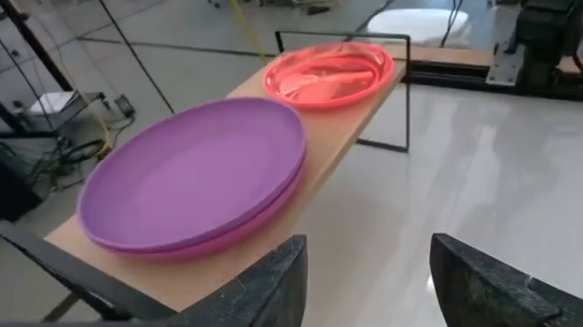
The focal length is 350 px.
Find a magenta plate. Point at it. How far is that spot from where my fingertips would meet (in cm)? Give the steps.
Where the fingertips would meet: at (370, 254), depth ≈ 11.0 cm
Magenta plate: at (208, 167), depth ≈ 33.1 cm
Ahead = object depth - fingertip depth = 33.1 - 11.0 = 22.1 cm
Right of the fingertips ≈ -13.4 cm
Down from the fingertips ≈ -4.4 cm
Straight-line distance = √(ahead² + right² + down²) = √(22.1² + (-13.4)² + (-4.4)²) = 26.2 cm
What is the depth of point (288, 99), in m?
0.402
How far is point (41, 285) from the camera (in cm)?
151.2
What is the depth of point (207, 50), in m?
3.306
